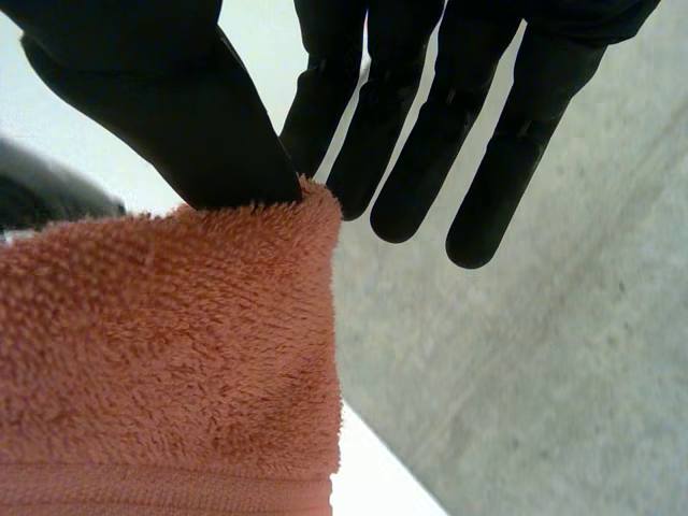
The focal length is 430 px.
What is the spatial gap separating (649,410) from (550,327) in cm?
15.5

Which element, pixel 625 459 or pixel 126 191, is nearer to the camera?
pixel 625 459

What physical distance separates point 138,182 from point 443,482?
2.296 ft

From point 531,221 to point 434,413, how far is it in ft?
1.144

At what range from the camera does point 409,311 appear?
75.4 centimetres

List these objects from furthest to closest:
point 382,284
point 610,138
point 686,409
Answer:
1. point 382,284
2. point 610,138
3. point 686,409

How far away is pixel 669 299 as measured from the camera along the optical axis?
0.569m

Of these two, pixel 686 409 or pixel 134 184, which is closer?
pixel 686 409

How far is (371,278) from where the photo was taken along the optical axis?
2.650 feet

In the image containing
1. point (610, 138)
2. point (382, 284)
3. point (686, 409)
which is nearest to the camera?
point (686, 409)

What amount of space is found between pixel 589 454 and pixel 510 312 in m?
0.217

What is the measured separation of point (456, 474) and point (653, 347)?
0.335 metres

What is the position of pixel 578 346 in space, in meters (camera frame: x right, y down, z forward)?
(0.346, 0.134, 0.610)

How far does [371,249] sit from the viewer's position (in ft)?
2.699

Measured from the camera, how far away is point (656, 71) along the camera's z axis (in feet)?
2.106

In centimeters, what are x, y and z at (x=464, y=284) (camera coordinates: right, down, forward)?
(21.0, 5.0, 71.5)

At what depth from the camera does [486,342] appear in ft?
2.217

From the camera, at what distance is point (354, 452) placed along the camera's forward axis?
62.8 cm

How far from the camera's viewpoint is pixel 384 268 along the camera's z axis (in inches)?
31.44

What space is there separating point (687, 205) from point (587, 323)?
210mm

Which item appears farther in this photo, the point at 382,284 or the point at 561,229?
the point at 382,284

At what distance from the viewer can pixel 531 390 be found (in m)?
0.627

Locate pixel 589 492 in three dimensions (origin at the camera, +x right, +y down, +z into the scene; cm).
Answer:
(33.5, 32.0, 56.3)
